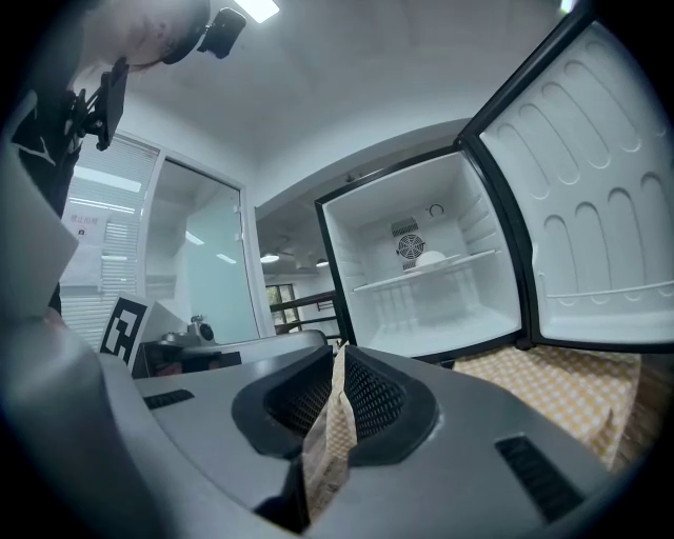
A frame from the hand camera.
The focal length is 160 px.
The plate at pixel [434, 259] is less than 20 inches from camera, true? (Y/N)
Y
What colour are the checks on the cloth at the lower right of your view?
The checks are yellow and white.
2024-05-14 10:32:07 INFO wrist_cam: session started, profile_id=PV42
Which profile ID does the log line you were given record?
The log line records profile ID PV42.
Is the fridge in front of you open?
Yes, the fridge is open.
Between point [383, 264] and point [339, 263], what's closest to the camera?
point [339, 263]
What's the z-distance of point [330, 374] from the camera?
3.8 inches
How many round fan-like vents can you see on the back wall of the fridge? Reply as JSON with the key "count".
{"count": 1}
